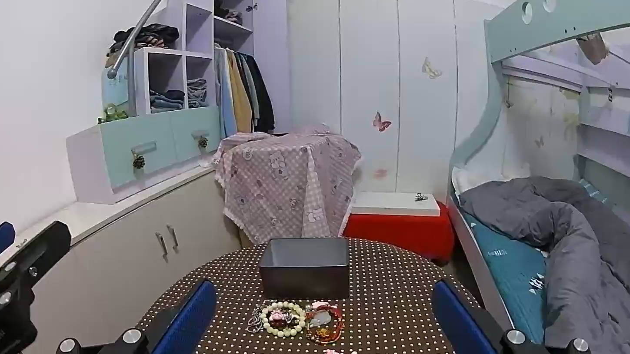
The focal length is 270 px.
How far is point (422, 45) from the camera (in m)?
1.445
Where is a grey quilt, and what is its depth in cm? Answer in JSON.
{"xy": [541, 217], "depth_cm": 89.9}
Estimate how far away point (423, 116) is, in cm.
162.4
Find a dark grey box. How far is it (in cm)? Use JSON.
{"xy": [307, 268], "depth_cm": 40.4}
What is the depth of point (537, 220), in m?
0.928
